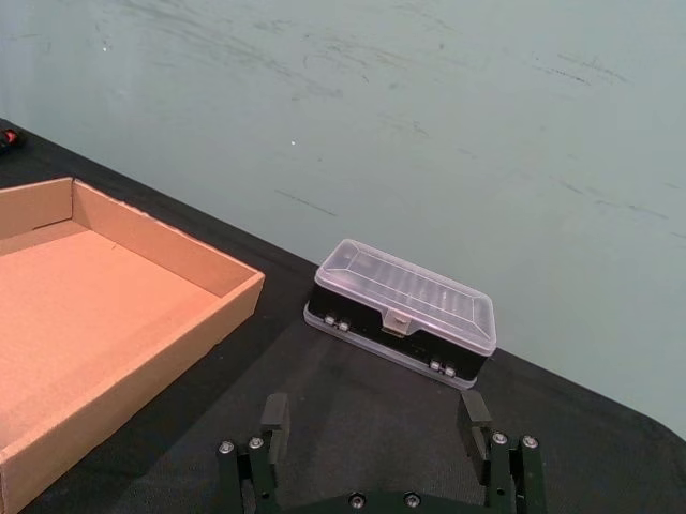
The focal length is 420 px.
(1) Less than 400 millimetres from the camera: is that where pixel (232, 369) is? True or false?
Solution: true
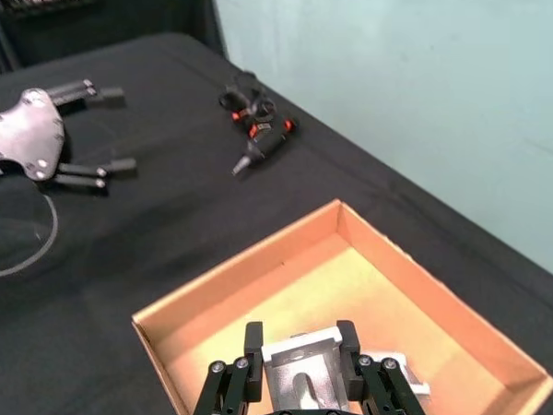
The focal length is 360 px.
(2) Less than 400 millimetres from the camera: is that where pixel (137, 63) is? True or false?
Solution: false
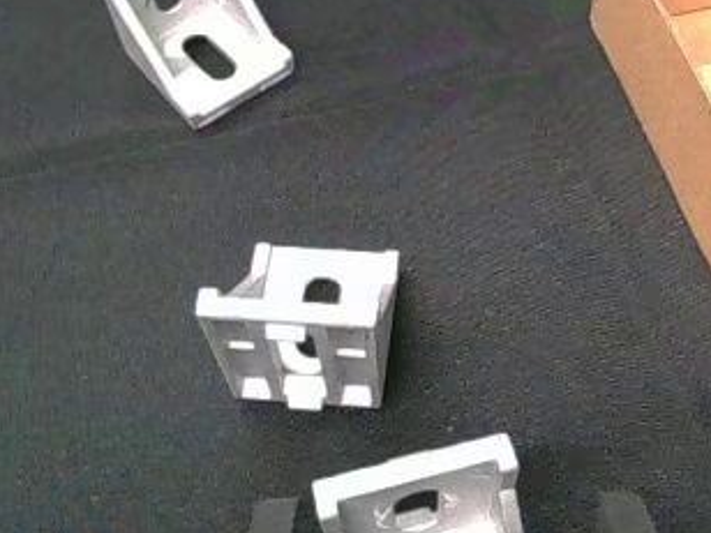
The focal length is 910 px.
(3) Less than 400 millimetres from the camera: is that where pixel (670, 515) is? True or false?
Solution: true
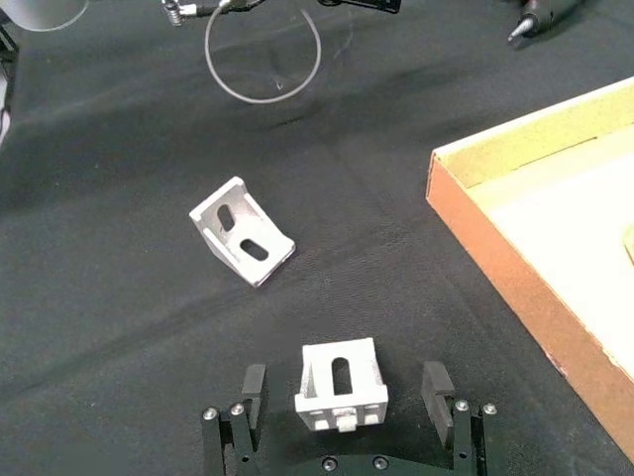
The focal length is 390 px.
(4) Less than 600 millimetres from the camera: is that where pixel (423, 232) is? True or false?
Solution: true
